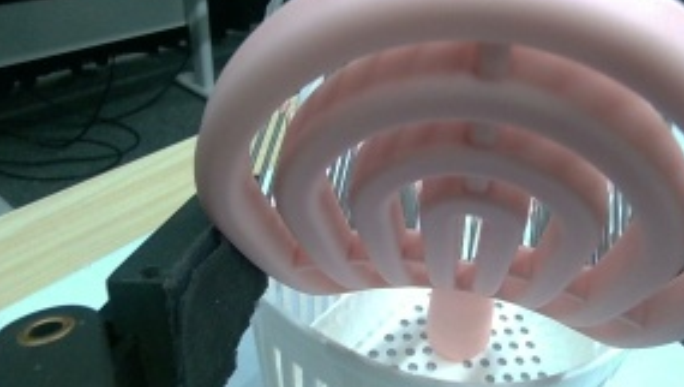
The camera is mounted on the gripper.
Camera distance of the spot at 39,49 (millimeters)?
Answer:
1473 mm.
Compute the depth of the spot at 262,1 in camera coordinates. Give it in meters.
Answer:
2.329 m.
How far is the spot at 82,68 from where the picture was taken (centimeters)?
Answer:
194.4 cm.
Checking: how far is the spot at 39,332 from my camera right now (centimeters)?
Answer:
6.8 cm.
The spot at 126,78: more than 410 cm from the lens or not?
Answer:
No.
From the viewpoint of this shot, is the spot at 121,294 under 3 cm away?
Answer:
No.
